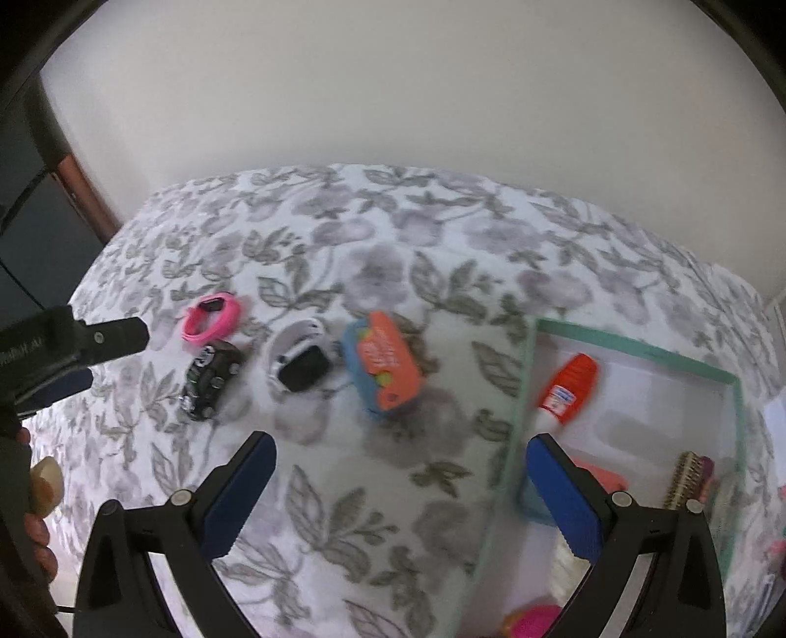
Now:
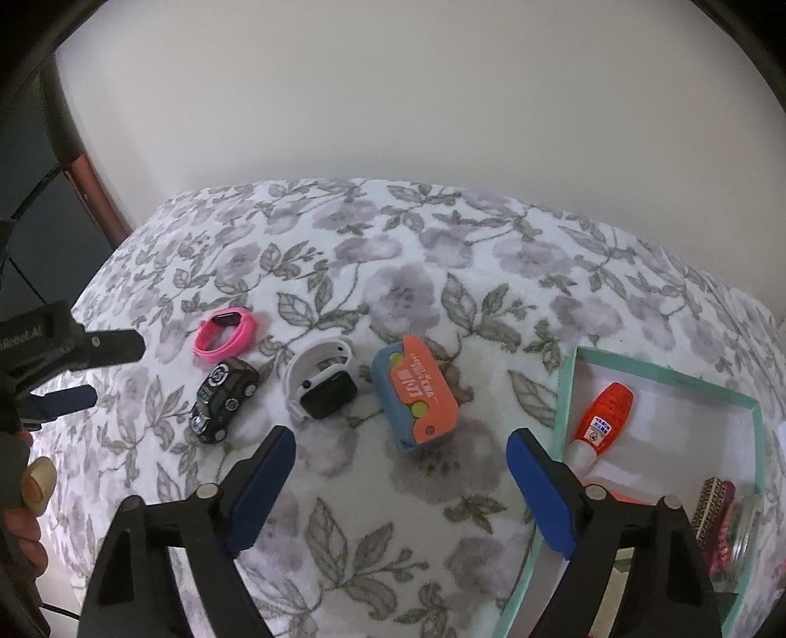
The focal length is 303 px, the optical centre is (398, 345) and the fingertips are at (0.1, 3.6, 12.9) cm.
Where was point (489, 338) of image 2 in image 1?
[454, 312]
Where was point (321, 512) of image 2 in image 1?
[298, 479]
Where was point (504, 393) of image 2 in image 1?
[469, 363]
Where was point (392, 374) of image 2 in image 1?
[358, 346]
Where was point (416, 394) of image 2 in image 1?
[381, 364]
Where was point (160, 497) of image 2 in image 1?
[156, 477]
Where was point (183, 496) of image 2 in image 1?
[175, 475]
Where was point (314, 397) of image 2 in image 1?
[290, 372]
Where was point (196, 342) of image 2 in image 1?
[184, 328]
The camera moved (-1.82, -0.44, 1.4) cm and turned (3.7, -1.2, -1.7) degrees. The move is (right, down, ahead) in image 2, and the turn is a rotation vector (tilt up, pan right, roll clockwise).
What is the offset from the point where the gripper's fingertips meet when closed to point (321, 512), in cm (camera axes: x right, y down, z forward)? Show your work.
In image 1: (298, 479)
Lens distortion: too large to triangulate
Depth by eye ≈ 16.4 cm
Right of the camera ≈ -4.8 cm
Down from the camera ≈ 10.4 cm
From the fingertips = (right, down, depth) - fingertips = (-4.8, 10.4, 16.4) - (0.1, 3.6, 12.9) = (-4.9, 6.8, 3.5) cm
Between the fingers? no
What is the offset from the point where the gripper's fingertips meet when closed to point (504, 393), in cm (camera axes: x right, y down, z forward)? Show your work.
In image 1: (469, 363)
Lens distortion: too large to triangulate
Depth by eye ≈ 19.4 cm
Right of the camera ≈ 7.2 cm
Down from the camera ≈ 3.2 cm
From the fingertips = (right, down, depth) - fingertips = (7.2, 3.2, 19.4) - (0.1, 3.6, 12.9) = (7.1, -0.4, 6.5) cm
Between the fingers? no
